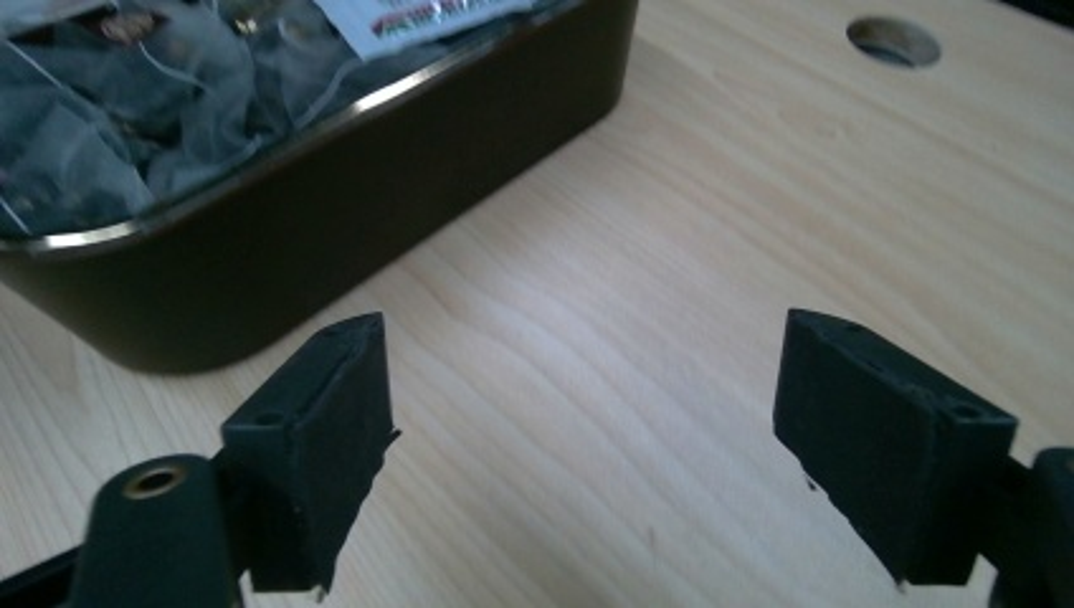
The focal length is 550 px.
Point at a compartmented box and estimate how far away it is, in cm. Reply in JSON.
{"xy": [183, 285], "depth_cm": 14.8}
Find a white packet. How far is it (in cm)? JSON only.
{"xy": [381, 26], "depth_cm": 18.8}
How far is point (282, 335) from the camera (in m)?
0.186
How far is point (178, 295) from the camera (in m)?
0.149
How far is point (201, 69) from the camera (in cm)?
17.5
